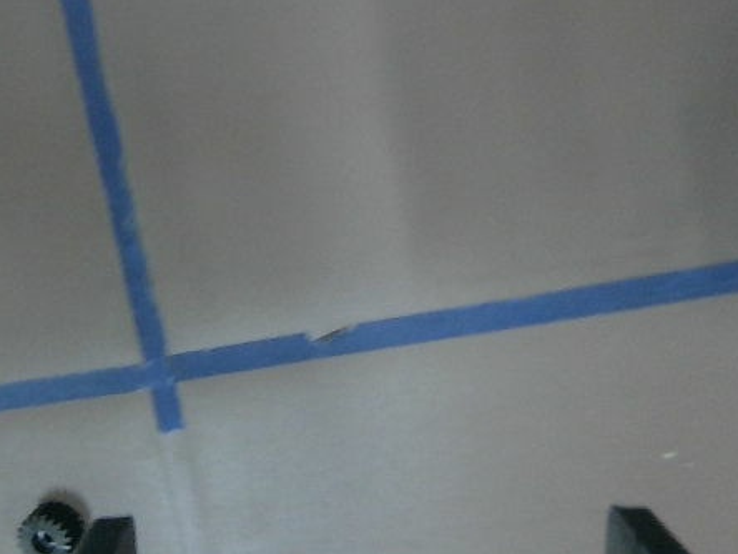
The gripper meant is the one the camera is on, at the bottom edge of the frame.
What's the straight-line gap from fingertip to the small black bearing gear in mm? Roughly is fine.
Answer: 175 millimetres.
